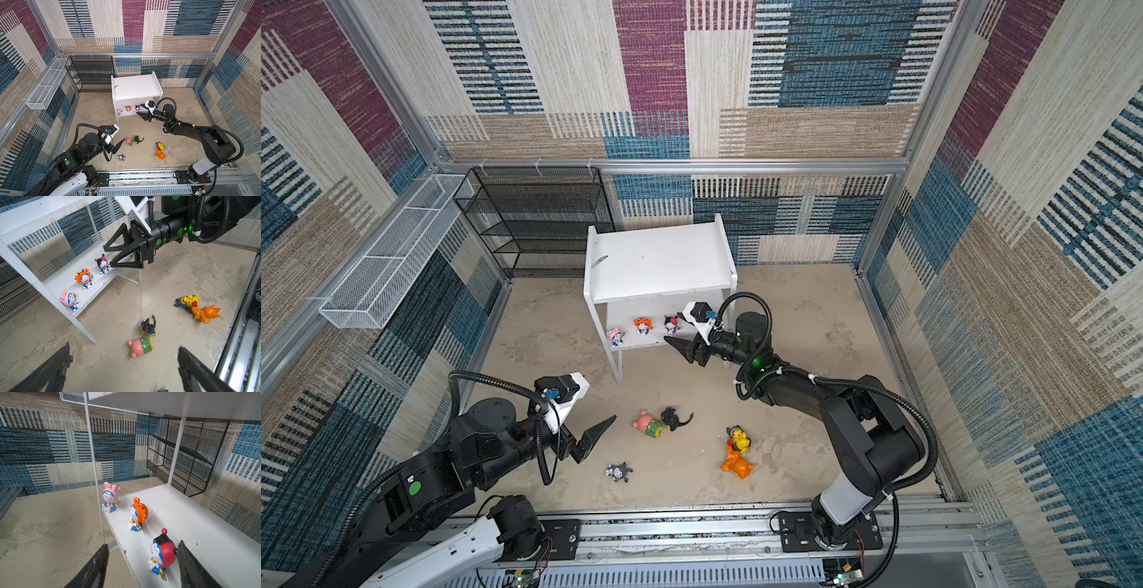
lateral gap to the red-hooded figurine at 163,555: Right by 2.2 centimetres
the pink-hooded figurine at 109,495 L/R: Left
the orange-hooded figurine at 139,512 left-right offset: Left by 0.4 centimetres
